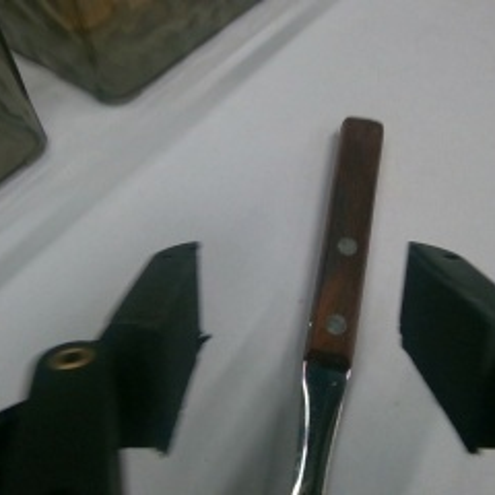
Which way, left or right, should you tell someone standing behind the camera and facing the same way to turn so the wooden handle is straight ahead? -> Right
If the hand sits mid-frame, which side of it, left or right, has less room to spare because of the wooden handle? -> Right
